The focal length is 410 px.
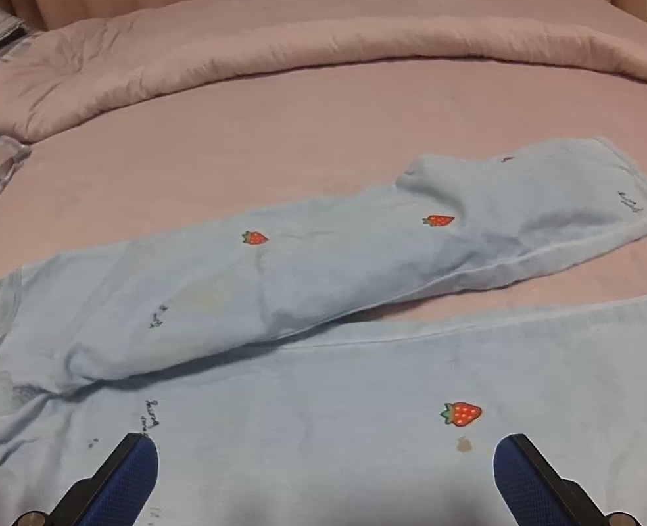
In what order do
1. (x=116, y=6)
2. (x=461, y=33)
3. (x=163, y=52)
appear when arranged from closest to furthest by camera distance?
(x=461, y=33), (x=163, y=52), (x=116, y=6)

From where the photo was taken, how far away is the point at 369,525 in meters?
0.159

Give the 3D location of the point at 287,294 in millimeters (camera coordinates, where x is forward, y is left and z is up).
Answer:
(226, 20, -17)

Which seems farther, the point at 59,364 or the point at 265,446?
the point at 59,364

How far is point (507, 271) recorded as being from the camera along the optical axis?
241 millimetres

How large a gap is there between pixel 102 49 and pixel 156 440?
1.133m

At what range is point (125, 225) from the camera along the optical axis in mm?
378

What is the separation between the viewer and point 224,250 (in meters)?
0.314

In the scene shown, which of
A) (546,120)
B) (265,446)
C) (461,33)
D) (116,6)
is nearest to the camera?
(265,446)

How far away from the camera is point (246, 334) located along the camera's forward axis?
8.72 inches

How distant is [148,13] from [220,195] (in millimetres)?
1140

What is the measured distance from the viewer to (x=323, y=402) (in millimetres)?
211

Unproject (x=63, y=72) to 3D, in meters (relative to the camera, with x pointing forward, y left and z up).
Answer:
(0.796, 0.648, 0.509)

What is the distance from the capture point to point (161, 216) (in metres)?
0.374

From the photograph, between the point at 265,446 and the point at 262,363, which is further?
the point at 262,363

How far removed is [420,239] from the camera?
0.763ft

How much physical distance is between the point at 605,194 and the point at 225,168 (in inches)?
14.63

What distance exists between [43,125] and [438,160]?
80.1cm

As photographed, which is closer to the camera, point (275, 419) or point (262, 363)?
point (275, 419)

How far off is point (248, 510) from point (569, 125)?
48.9 centimetres

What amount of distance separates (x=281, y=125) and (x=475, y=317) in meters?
0.337

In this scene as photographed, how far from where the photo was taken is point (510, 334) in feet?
0.725

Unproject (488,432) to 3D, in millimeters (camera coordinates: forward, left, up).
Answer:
(182, -85, -84)
